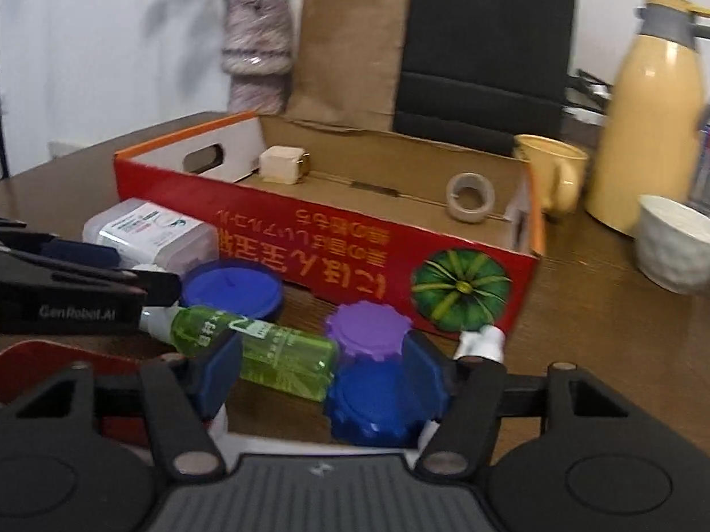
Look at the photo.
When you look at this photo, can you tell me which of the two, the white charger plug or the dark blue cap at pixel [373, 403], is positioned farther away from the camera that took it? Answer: The white charger plug.
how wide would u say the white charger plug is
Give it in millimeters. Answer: About 56 mm.
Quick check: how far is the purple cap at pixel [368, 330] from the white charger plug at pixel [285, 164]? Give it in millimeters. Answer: About 281 mm.
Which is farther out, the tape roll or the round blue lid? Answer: The tape roll.
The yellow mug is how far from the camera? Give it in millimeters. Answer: About 434 mm.
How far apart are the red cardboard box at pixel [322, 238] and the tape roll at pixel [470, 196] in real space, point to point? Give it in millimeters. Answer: About 228 mm.
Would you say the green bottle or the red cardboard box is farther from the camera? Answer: The red cardboard box.
